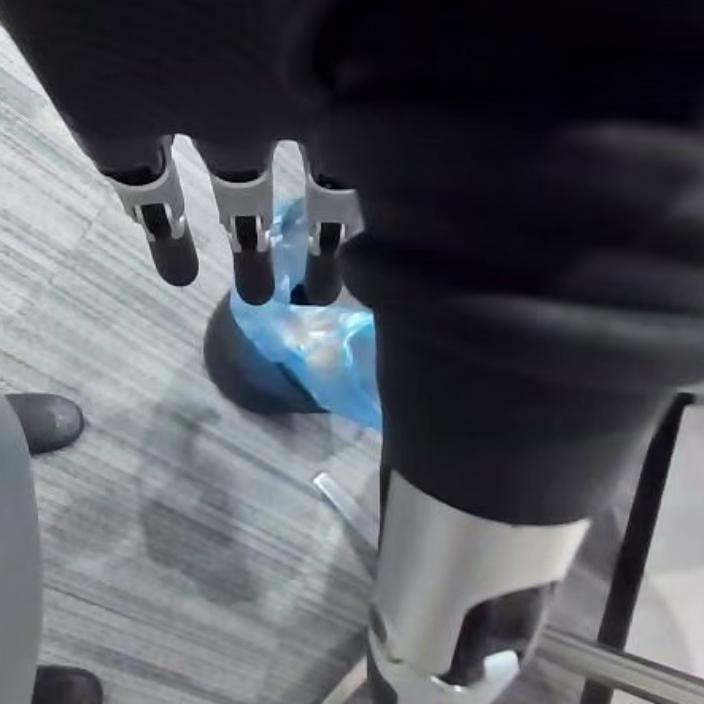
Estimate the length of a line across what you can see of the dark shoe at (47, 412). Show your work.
Real size ≈ 6.1 cm
Endpoints: (39, 394), (62, 446)
Apparent size = √((62 − 39)² + (446 − 394)²) = 57 px
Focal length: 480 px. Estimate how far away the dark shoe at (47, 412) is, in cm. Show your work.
Depth = focal length × real size ÷ apparent size = 480 × 6.1 ÷ 57 = 51.4 cm
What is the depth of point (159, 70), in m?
0.063
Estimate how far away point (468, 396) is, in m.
0.061
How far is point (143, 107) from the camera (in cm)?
7.1
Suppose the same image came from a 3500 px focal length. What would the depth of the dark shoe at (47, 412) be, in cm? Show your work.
Depth = focal length × real size ÷ apparent size = 3500 × 6.1 ÷ 57 = 374.6 cm
